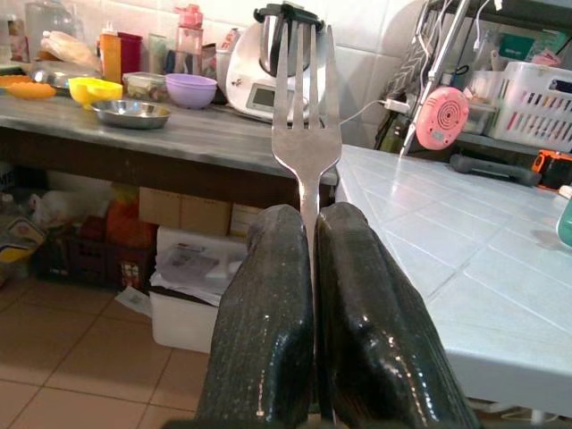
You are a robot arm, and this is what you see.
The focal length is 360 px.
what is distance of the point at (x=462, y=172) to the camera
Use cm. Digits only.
85.8
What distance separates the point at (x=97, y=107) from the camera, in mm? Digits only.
733
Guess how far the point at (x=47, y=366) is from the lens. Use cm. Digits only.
97.4
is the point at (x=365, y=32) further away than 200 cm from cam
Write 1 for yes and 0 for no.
0
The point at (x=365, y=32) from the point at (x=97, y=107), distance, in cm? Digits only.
86.1
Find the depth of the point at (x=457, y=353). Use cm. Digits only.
25.4
